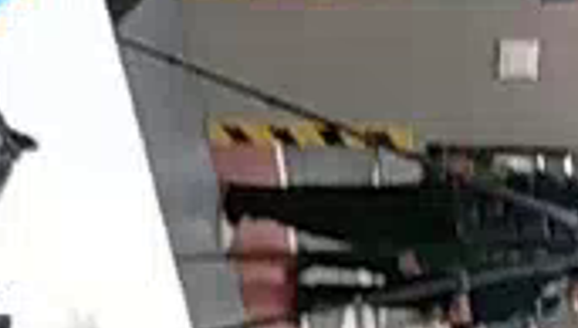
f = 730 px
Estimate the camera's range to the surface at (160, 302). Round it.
about 69 cm
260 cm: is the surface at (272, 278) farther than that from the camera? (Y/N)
Y
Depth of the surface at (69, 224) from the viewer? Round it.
about 54 cm
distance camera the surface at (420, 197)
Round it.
about 301 cm
